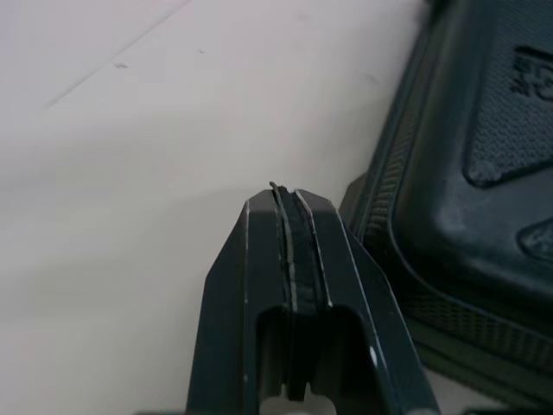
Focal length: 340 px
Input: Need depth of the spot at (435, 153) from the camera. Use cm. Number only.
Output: 7.7
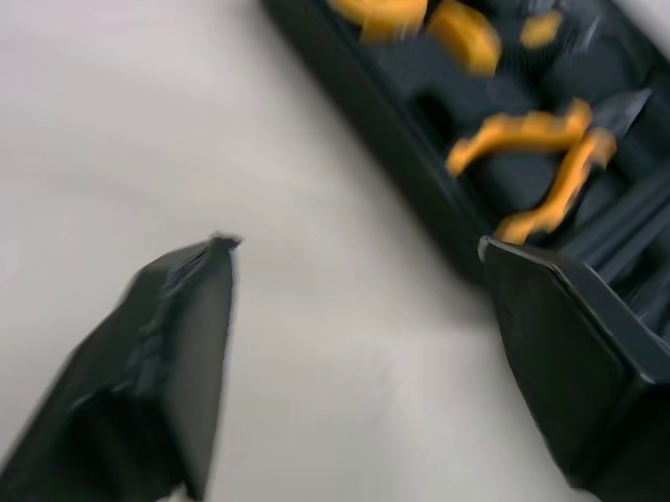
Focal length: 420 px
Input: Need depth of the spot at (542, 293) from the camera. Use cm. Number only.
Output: 7.3
